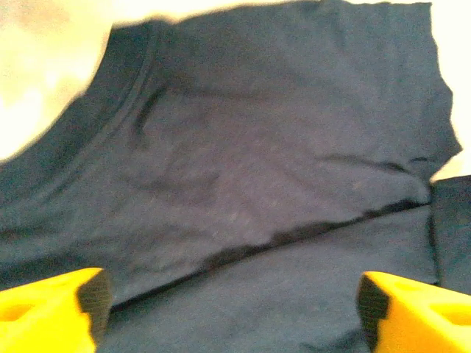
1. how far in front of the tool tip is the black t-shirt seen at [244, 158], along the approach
The black t-shirt is 145 mm ahead.
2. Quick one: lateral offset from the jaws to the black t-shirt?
Just about 9 mm to the right.
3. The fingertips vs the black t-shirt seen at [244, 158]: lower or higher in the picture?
In the picture, the fingertips appear lower than the black t-shirt seen at [244, 158].
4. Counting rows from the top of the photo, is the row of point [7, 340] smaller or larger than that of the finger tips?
The row number is larger for point [7, 340].
